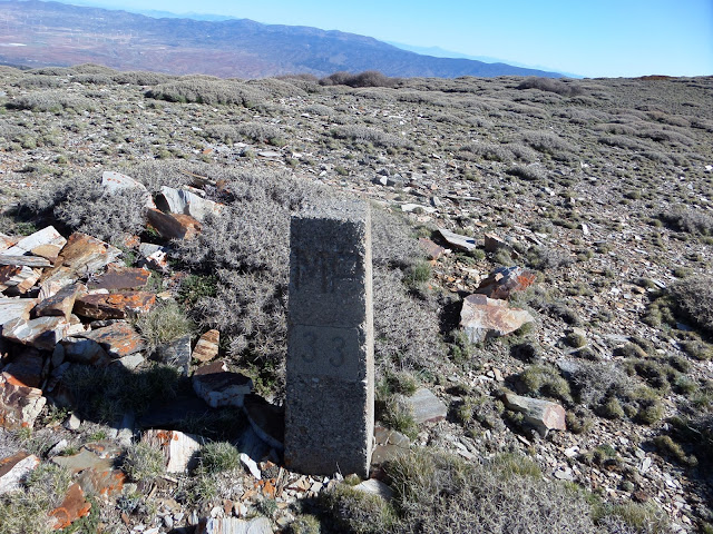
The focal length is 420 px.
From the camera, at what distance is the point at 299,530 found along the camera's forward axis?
9.95ft

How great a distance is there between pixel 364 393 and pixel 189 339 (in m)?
2.42

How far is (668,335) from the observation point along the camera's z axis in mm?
6910

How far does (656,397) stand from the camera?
5320 millimetres

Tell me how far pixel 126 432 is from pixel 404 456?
2.44m

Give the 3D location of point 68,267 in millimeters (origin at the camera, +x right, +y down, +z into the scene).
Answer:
(-3747, 7, 5406)

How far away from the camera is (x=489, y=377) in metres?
5.46

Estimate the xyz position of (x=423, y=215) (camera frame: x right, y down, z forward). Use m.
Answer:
(1.65, -1.27, 10.20)

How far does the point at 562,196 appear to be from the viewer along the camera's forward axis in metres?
13.4

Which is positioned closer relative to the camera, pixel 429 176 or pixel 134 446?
pixel 134 446

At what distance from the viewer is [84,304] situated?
15.5 ft

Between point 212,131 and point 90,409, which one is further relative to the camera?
point 212,131

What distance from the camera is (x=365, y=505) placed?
3068 millimetres

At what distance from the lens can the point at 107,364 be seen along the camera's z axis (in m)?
4.18

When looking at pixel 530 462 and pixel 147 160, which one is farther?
pixel 147 160

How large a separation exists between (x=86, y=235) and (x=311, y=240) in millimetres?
4590

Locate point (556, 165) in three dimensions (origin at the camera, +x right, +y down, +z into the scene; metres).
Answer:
(8.23, -4.20, 17.11)

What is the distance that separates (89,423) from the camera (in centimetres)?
368

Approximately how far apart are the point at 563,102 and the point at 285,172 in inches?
1263

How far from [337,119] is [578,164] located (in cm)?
1073

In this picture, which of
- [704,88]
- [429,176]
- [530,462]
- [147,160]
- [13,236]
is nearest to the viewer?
[530,462]

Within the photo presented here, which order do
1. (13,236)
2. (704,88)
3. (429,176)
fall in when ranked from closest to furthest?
(13,236), (429,176), (704,88)

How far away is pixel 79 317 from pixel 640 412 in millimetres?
6764
